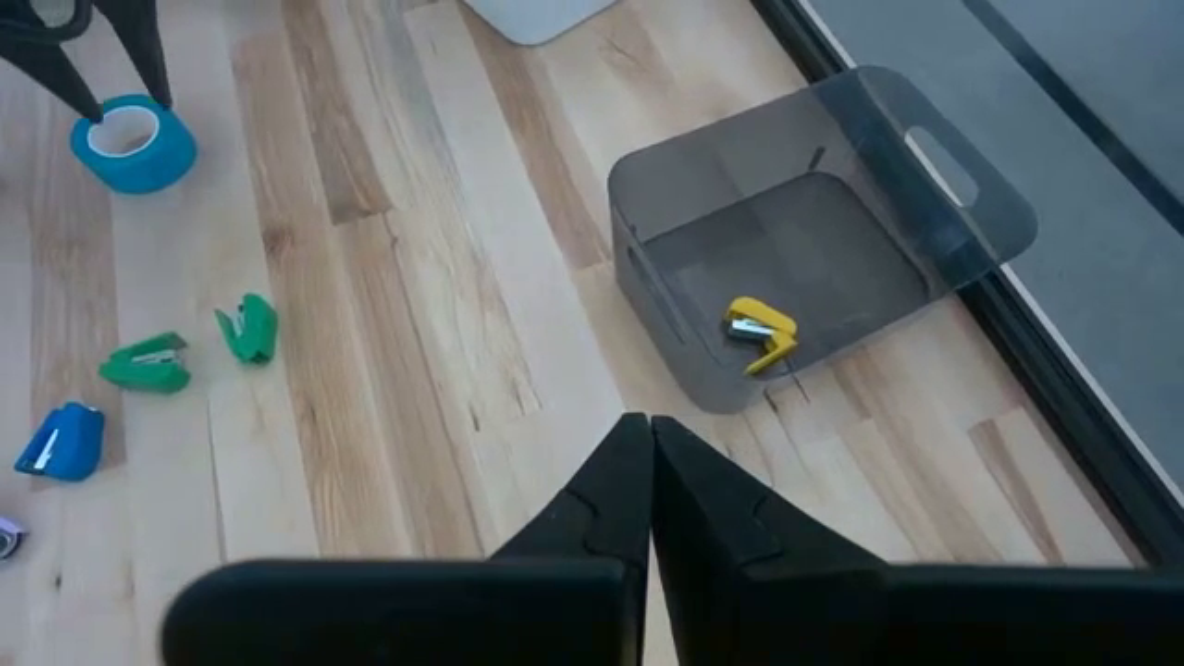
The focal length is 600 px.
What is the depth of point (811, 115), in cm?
36.1
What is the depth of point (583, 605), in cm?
3.6
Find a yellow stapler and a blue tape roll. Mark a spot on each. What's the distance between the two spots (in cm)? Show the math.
Yellow stapler: at (759, 324), depth: about 34.6 cm
Blue tape roll: at (137, 148), depth: about 37.9 cm
Offset in the image plane: about 40.2 cm
Depth offset = 37.9 - 34.6 = 3.3 cm
Total distance = sqrt(offset in the image plane^2 + depth offset^2) = sqrt(40.2^2 + 3.3^2) = 40.3 cm
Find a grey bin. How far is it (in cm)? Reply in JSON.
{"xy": [787, 209], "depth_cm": 40.3}
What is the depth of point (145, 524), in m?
0.31
